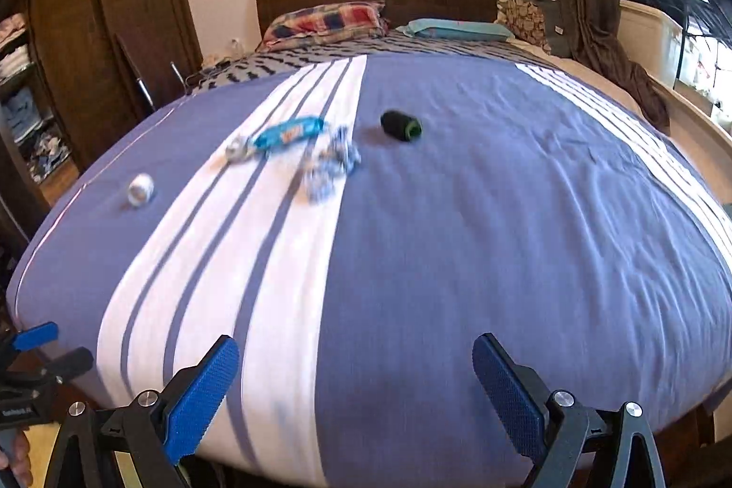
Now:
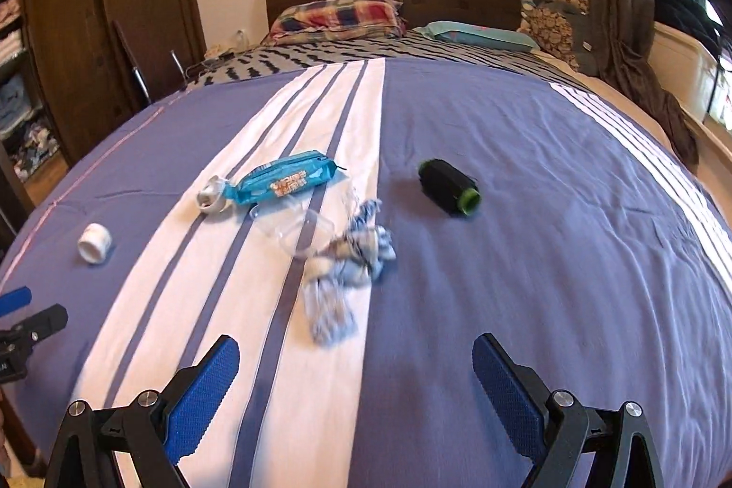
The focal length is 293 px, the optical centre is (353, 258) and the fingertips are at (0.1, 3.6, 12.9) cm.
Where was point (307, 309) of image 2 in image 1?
[305, 188]
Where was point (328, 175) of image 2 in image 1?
[318, 128]
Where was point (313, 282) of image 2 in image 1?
[309, 174]
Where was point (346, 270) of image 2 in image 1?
[330, 166]
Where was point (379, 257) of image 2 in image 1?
[350, 158]
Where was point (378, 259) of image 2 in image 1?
[349, 160]
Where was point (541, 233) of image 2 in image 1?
[468, 147]
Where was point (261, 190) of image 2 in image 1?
[273, 138]
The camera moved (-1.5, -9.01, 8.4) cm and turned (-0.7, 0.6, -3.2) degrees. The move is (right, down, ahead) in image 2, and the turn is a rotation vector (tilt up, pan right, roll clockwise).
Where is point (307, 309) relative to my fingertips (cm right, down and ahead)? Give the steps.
Same point in image 1: (305, 188)
Lens distortion: small
Corrected for the turn = (305, 188) rotated by (0.7, -0.6, 3.2) degrees = (306, 181)
Parallax in y = 181 - 309 = -128 px
Pixels from centre = 181 - 258 = -77 px
Depth = (focal length * move down - pixels from centre * move ahead) / parallax = (293 * (-9.01) - (-77) * 8.4) / (-128) = (-2639.93 - (-646.8)) / (-128) = -1993.13 / (-128) = 15.6 cm
Right of the camera = (x - centre x) * depth / focal length = (307 - 353) * 15.6 / 293 = -2.4 cm
Down from the camera = (y - centre y) * depth / focal length = (309 - 258) * 15.6 / 293 = 2.7 cm
From the fingertips = (right, down, depth) - fingertips = (-2.4, 2.7, 15.6) - (0.1, 3.6, 12.9) = (-2.5, -0.9, 2.7) cm
Would closing now pinch that exact spot? no
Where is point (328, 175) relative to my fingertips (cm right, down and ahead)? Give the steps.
Same point in image 1: (318, 128)
Lens distortion: too large to triangulate
Estimated depth ~ 22.8 cm
Right of the camera ~ -2.0 cm
Down from the camera ~ -6.6 cm
From the fingertips = (right, down, depth) - fingertips = (-2.0, -6.6, 22.8) - (0.1, 3.6, 12.9) = (-2.1, -10.2, 9.9) cm
Would closing now pinch that exact spot? no
